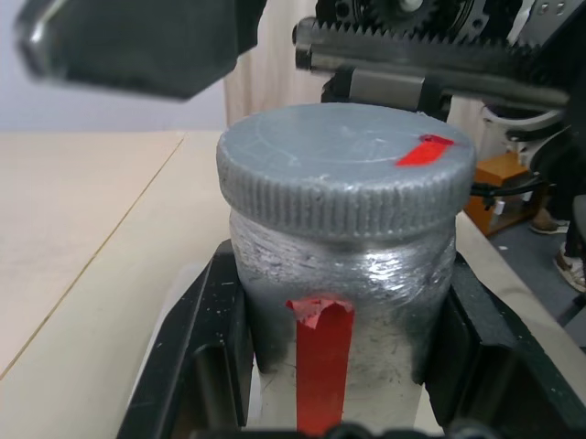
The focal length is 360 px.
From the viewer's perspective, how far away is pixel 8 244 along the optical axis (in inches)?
13.04

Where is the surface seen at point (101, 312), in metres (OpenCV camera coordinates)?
(-0.134, 0.064, 0.251)

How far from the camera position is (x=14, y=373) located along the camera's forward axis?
0.689 feet

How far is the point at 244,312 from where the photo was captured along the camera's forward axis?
2.75 inches

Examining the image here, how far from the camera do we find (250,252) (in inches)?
2.49

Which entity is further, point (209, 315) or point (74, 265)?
point (74, 265)

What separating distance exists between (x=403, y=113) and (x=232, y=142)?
0.125 ft

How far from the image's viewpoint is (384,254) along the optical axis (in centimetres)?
5.6

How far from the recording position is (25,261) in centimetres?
30.7

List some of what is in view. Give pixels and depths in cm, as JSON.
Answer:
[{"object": "jar", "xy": [341, 303], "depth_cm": 5.9}, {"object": "grey lid", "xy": [347, 178], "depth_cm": 5.3}]

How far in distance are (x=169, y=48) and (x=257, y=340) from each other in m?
0.06

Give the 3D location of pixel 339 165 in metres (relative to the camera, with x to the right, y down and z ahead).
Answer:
(0.007, -0.009, 0.056)

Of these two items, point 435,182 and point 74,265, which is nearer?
point 435,182

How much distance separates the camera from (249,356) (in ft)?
0.24

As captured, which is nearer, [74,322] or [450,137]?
[450,137]

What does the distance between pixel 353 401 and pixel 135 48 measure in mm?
80

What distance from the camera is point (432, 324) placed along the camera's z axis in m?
0.07
